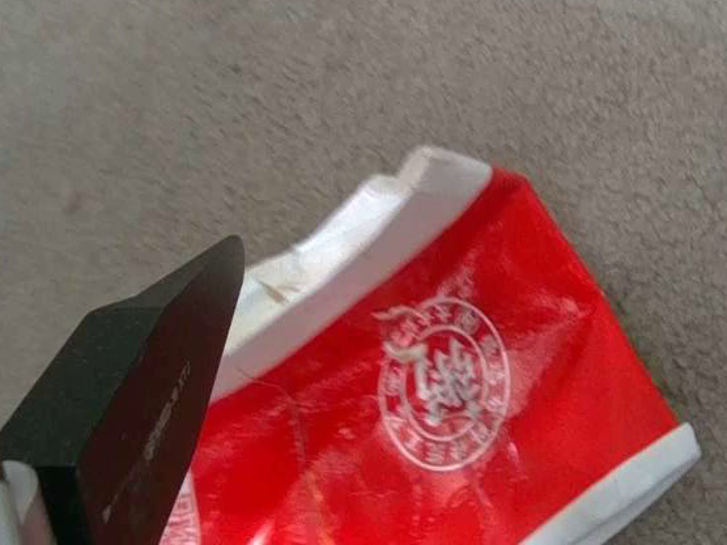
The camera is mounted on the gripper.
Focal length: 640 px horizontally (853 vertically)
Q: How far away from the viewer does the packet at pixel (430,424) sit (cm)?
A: 17.6 cm
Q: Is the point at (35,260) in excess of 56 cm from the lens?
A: no
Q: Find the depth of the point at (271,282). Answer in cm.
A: 15.9 cm
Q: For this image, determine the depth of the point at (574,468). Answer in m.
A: 0.162 m
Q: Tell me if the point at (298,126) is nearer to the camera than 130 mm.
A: no
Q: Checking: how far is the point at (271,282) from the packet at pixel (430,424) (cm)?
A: 5.3 cm
